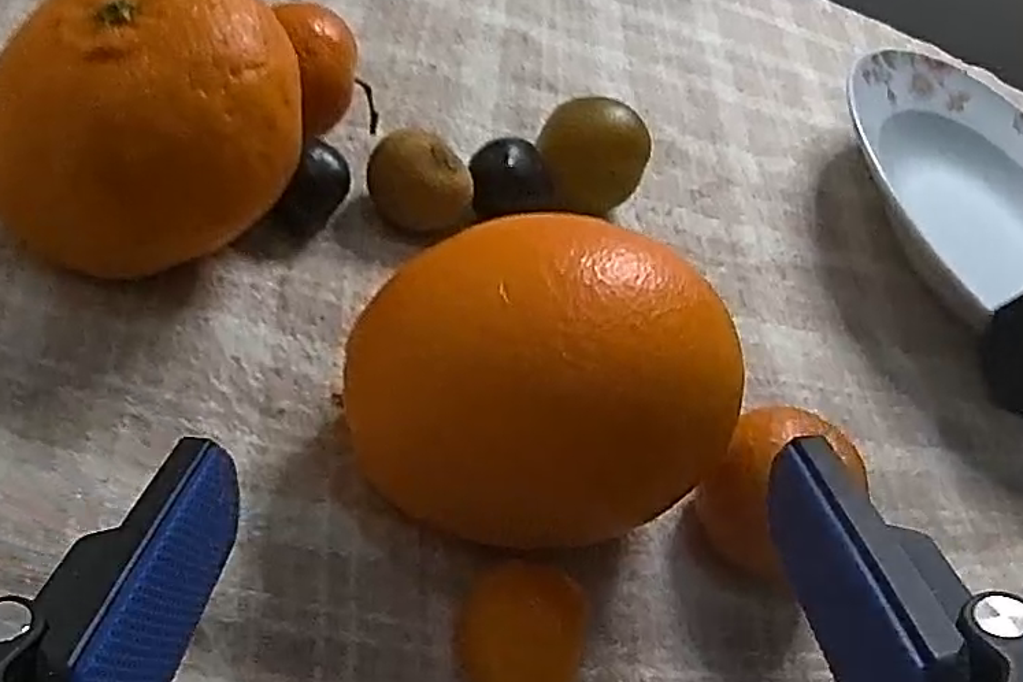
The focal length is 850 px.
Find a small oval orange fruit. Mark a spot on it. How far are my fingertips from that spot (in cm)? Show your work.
Where the fingertips would meet: pixel (506, 444), depth ≈ 13.1 cm
Small oval orange fruit: pixel (321, 40), depth ≈ 21.2 cm
Forward = object depth - fingertip depth = 21.2 - 13.1 = 8.1 cm
Right of the fingertips ≈ -4.8 cm
Down from the fingertips ≈ -8.3 cm
Total distance = sqrt(forward^2 + right^2 + down^2) = sqrt(8.1^2 + (-4.8)^2 + (-8.3)^2) = 12.6 cm
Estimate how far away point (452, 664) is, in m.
0.144
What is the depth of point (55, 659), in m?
0.065
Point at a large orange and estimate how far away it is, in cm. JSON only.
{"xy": [139, 121], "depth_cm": 14.6}
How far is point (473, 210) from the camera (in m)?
0.225
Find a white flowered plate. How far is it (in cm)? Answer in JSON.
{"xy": [990, 207], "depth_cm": 32.9}
